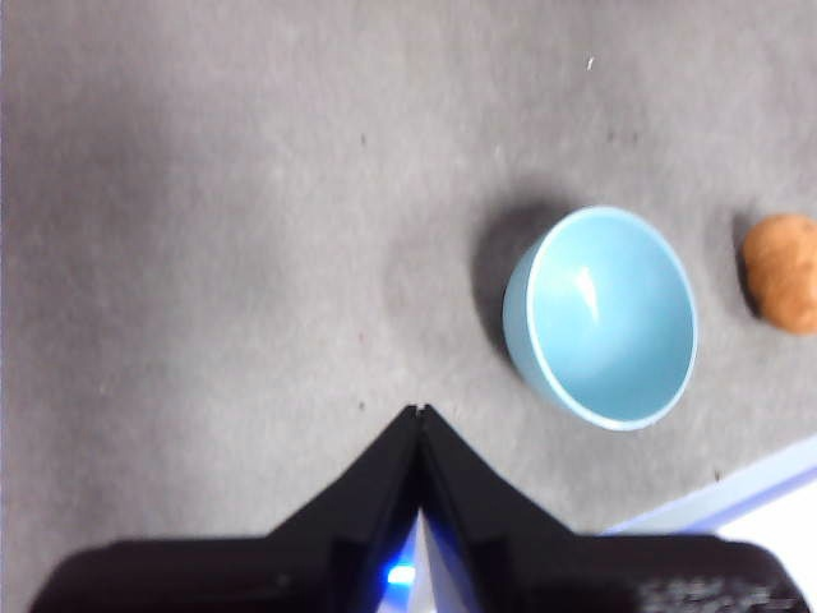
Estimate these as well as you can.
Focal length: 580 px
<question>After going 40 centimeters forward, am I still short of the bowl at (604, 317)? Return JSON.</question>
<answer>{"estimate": false}</answer>
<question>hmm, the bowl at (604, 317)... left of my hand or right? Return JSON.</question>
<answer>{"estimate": "right"}</answer>
